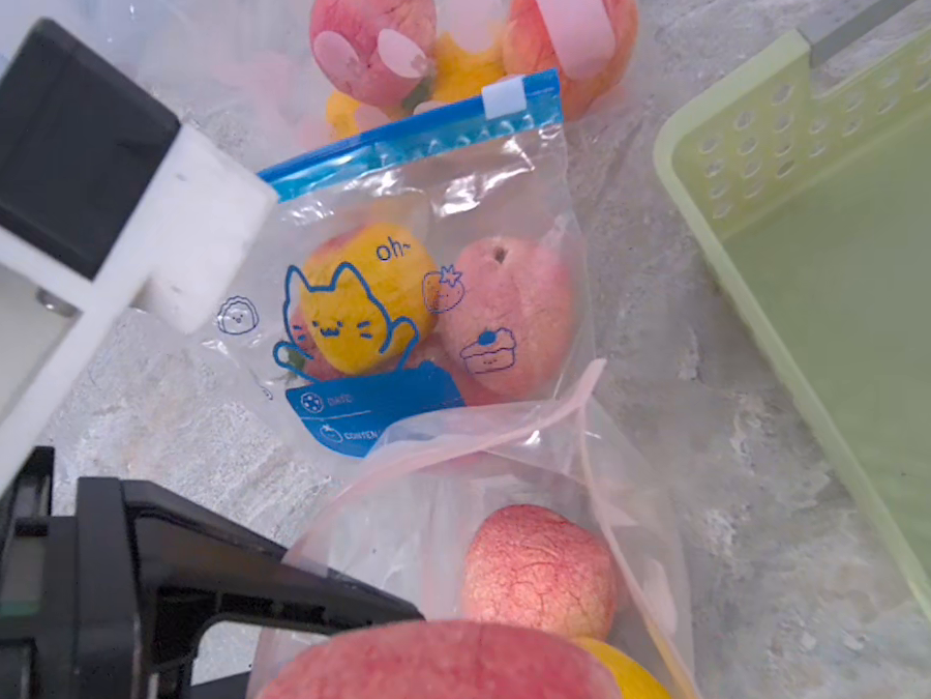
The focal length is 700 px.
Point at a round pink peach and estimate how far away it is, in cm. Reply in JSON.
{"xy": [535, 566], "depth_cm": 27.9}
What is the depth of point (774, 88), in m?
0.272
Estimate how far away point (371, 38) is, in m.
0.322
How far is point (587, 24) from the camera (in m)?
0.305
